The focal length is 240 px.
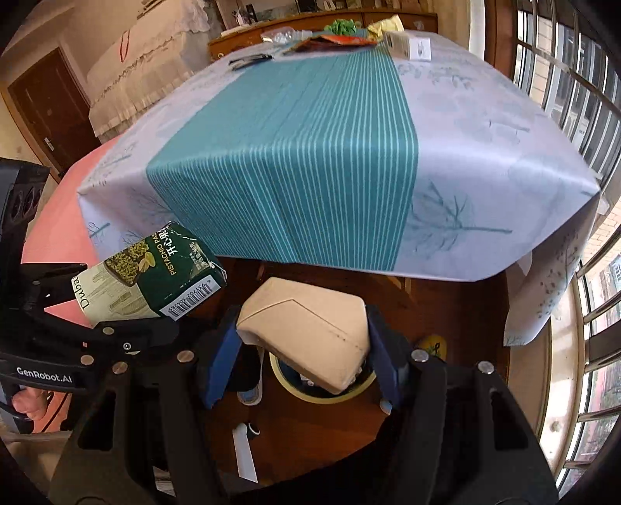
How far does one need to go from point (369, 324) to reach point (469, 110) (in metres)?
0.191

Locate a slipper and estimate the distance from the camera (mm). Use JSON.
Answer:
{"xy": [249, 396], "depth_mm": 597}

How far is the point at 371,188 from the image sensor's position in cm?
14.8

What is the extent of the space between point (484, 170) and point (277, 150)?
137 mm

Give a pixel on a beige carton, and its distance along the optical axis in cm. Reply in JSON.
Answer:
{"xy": [311, 330], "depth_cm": 10.1}

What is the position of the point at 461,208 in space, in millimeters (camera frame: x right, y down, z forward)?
(105, -24, 132)

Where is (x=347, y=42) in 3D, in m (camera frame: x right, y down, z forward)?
(0.069, -0.319, 0.271)

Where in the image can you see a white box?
(411, 45)

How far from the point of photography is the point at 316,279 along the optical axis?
2.686 ft

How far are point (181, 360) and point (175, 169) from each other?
6.54 inches

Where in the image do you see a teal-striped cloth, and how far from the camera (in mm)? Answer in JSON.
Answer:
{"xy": [311, 136], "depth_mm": 151}

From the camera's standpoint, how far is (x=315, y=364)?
9.1 cm

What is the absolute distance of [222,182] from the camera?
17.4 centimetres

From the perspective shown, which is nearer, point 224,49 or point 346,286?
point 346,286

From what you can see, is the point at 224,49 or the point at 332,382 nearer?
the point at 332,382

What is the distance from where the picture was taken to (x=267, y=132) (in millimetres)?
167

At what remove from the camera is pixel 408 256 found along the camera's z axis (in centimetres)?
19.0

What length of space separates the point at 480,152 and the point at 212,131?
22.3 centimetres

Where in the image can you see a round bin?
(330,392)

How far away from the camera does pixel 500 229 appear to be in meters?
0.132

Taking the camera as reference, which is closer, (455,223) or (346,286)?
(455,223)

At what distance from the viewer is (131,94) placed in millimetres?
1106
